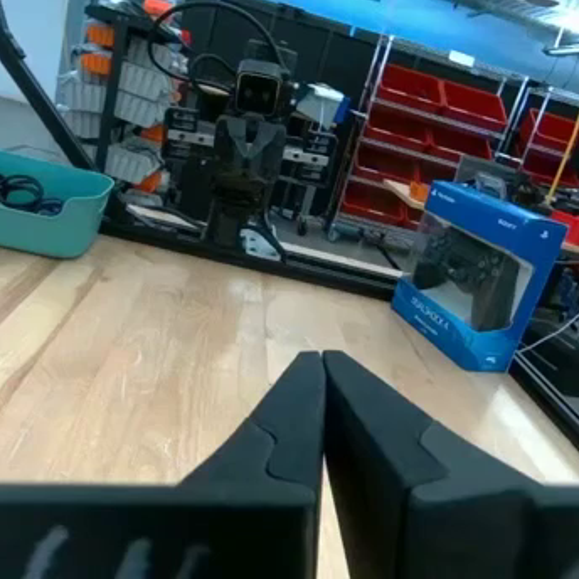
**Question:** teleop here, will the blue box at <488, 248> fit between the pads at 8 inches open?
**Answer:** Yes.

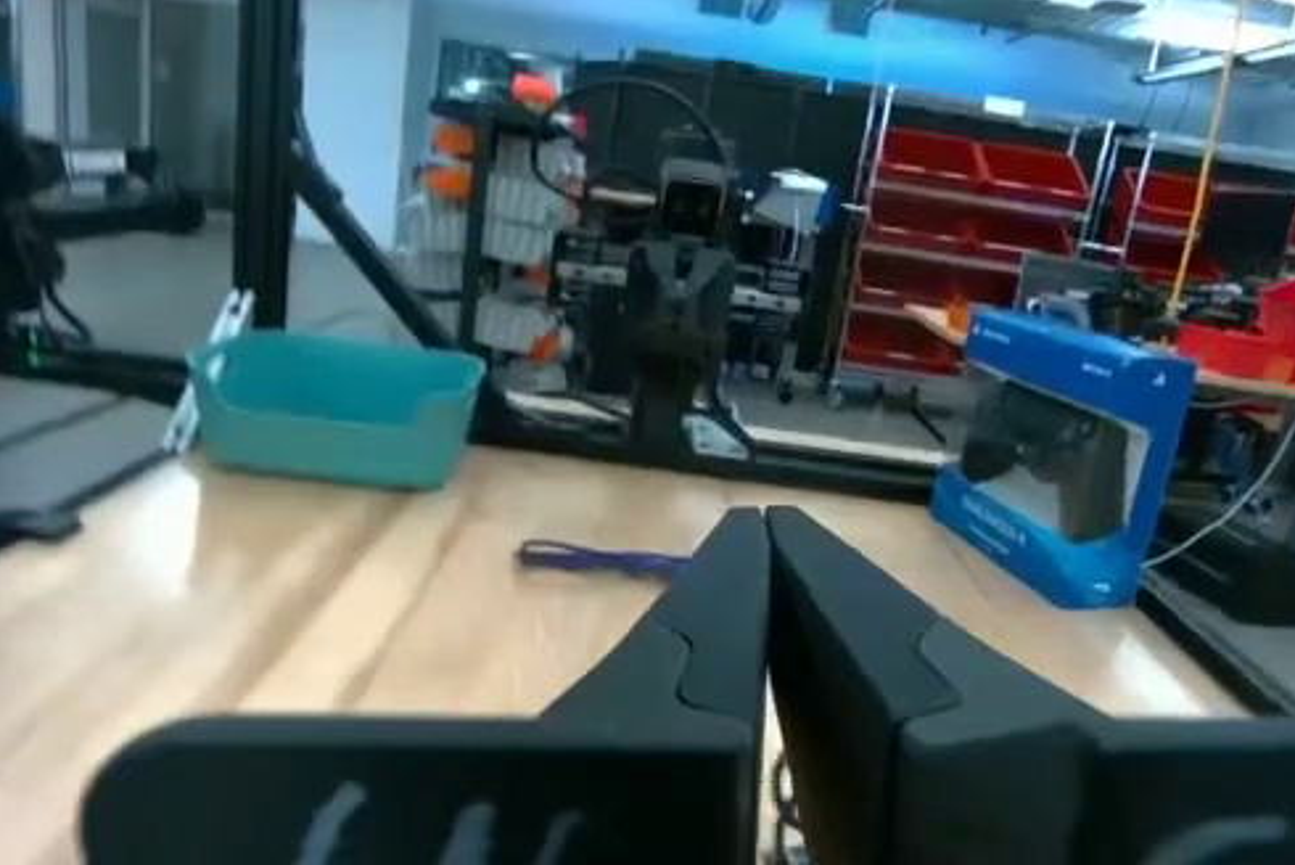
**Question:** teleop here, will the teal bin fit between the pads at 5 inches open?
**Answer:** No.

